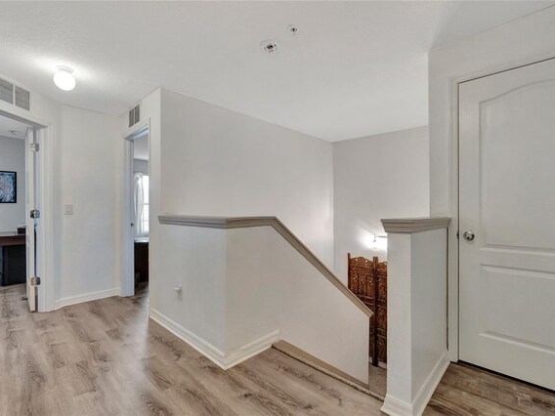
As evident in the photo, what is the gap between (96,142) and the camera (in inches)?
135

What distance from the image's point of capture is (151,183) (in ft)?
9.60

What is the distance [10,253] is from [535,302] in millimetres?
5778

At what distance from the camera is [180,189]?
9.67ft

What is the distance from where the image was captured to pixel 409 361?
140 centimetres

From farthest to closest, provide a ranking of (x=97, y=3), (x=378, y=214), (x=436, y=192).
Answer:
(x=378, y=214), (x=436, y=192), (x=97, y=3)

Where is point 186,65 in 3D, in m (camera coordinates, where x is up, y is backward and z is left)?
(1.20, -2.38, 0.77)

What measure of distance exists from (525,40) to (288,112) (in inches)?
91.8

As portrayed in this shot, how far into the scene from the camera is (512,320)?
1731 mm

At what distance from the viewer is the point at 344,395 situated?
1.60 metres

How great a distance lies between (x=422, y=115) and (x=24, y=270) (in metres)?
5.99

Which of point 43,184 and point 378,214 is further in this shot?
point 378,214

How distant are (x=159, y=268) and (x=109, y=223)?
1.30 metres

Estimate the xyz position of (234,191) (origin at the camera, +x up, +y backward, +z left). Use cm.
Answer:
(20, -356, 54)

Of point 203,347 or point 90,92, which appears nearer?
point 203,347

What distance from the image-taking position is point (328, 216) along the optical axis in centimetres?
521

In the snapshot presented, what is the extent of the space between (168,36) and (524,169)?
246 cm

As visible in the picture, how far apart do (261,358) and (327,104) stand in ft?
8.96

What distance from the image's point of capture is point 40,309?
9.68 ft

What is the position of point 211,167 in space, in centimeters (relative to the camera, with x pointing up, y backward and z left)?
(47, -326, 76)

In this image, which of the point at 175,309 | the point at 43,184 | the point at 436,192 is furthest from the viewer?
the point at 43,184

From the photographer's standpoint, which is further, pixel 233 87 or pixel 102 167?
pixel 102 167

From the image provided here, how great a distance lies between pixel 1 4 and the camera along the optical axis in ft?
5.39
